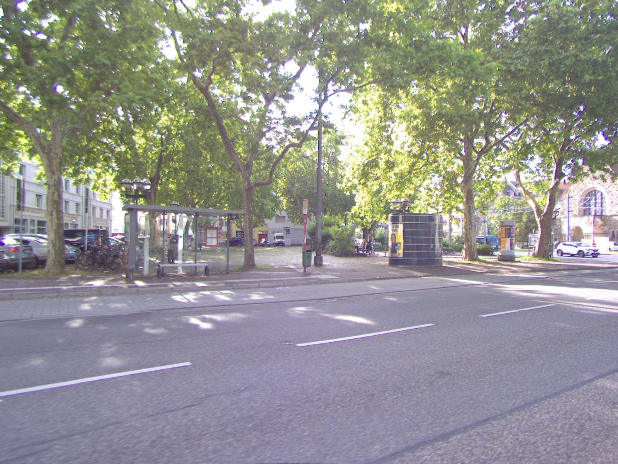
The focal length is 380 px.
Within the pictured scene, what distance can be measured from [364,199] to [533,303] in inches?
744

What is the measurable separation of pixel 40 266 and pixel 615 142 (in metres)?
33.5

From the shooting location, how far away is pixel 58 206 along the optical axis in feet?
46.5

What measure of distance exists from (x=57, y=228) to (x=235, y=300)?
9.15 m

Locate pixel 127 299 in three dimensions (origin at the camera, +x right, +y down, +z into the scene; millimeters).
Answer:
(-4487, 1607, 9192)

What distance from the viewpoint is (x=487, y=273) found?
1749 cm

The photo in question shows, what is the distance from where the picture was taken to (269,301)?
31.4 ft

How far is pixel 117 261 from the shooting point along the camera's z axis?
16.2m

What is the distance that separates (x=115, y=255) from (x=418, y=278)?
42.1 feet

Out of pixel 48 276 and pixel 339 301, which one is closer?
pixel 339 301

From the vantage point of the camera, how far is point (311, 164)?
66007 mm

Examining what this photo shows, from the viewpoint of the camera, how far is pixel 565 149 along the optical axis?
27942 millimetres

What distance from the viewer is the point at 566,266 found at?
2209cm

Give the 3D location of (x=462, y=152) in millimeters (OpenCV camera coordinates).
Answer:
(10159, -5060, 25785)

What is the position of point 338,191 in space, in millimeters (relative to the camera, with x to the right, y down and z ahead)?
(5153, -6874, 67579)

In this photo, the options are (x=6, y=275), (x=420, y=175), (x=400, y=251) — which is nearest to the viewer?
(x=6, y=275)

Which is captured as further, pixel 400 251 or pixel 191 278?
pixel 400 251

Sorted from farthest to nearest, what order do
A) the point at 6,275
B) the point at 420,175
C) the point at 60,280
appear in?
the point at 420,175 > the point at 6,275 > the point at 60,280

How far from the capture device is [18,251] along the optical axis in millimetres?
13217

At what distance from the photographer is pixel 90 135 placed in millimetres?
23439

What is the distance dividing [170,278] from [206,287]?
1505 mm

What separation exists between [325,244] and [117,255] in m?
19.0

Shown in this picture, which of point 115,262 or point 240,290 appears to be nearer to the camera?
point 240,290
